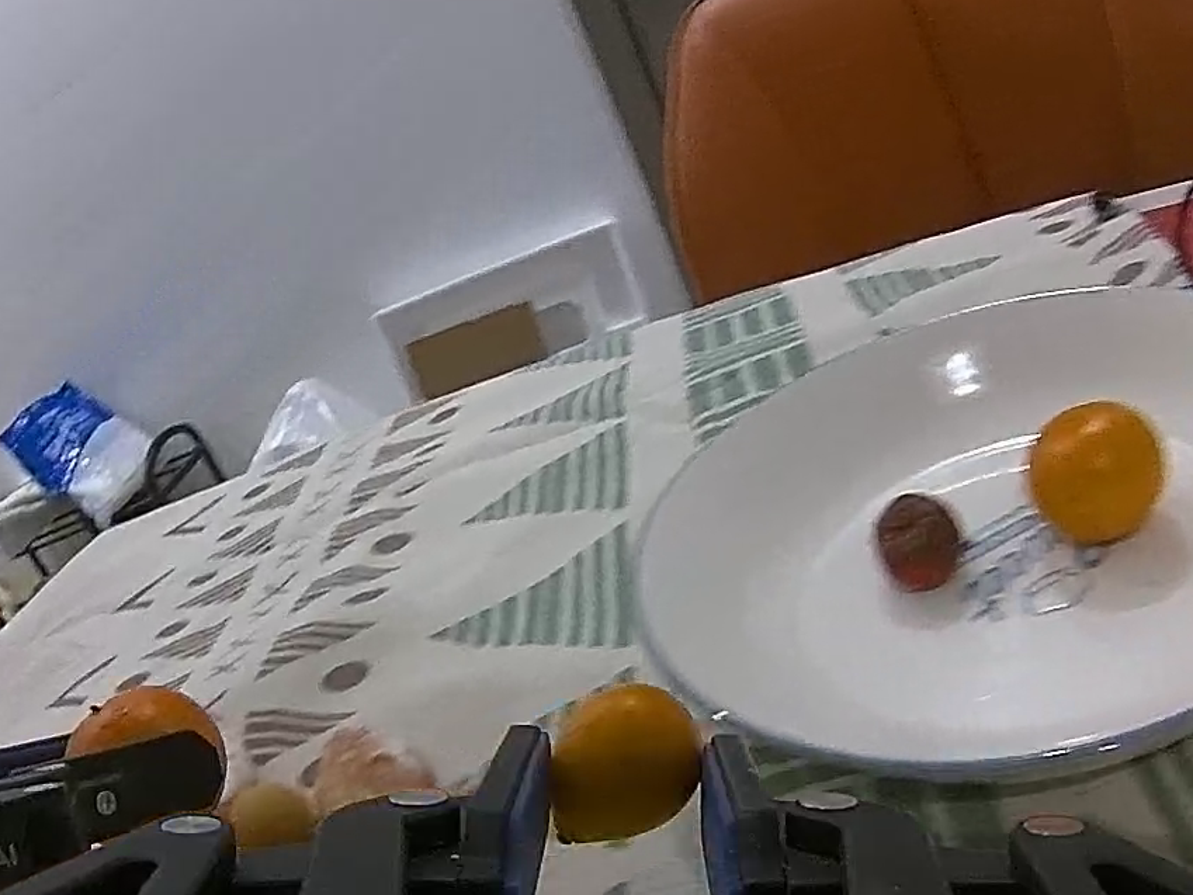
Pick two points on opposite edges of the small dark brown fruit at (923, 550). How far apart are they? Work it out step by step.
Real size ≈ 2.6 cm
Endpoints: (897, 498), (941, 585)
Size in pixels = √((941 − 897)² + (585 − 498)²) = 97 px
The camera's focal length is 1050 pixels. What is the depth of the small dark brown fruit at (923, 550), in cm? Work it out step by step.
Distance = focal length × real size / size in pixels = 1050 × 2.6 / 97 = 28.1 cm
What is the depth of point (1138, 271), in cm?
38.2
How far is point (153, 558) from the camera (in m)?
0.56
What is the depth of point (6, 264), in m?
1.81
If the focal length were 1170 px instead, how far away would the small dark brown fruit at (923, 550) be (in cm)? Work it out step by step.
Distance = focal length × real size / size in pixels = 1170 × 2.6 / 97 = 31.4 cm
